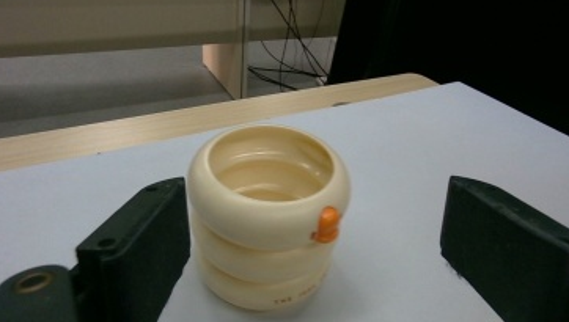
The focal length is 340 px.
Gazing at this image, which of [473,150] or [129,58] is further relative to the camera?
[129,58]

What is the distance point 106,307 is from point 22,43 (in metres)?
1.72

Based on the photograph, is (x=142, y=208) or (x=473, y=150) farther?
(x=473, y=150)

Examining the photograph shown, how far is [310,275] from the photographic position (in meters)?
0.21

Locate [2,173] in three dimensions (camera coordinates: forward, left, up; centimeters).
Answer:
(31.2, 25.9, -1.2)

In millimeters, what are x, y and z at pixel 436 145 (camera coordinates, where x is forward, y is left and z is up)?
(440, -197, 20)

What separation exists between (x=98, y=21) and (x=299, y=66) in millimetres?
1215

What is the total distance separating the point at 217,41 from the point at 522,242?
1738mm

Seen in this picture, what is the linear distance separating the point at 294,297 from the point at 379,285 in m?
0.08

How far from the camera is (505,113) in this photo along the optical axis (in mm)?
533

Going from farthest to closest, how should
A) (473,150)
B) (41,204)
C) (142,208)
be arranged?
(473,150)
(41,204)
(142,208)

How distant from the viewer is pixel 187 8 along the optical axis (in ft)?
5.00

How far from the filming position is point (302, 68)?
2.26 m

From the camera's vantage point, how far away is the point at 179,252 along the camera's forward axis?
87 mm

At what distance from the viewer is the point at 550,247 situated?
0.07m

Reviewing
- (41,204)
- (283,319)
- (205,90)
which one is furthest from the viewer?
(205,90)

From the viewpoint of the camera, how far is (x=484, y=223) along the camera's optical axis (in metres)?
0.08

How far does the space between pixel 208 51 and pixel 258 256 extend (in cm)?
212.7

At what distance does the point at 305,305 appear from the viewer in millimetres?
238

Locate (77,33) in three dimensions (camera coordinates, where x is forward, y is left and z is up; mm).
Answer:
(1419, 854, 526)

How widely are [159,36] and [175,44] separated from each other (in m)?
0.08

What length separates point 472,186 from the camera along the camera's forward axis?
0.284 ft

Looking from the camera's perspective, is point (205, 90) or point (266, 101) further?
point (205, 90)
